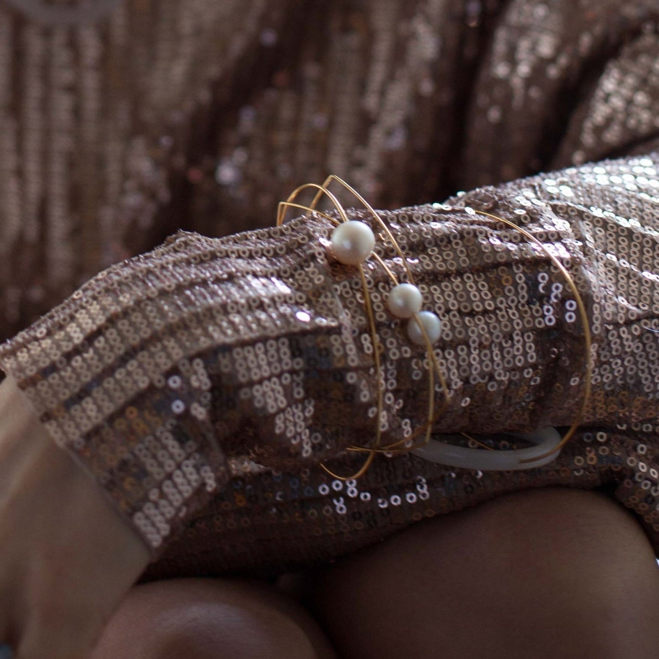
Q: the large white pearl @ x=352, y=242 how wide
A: The large white pearl @ x=352, y=242 measures 1.1 cm across.
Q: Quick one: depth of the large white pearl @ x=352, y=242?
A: From the lens, the large white pearl @ x=352, y=242 is about 27.2 cm away.
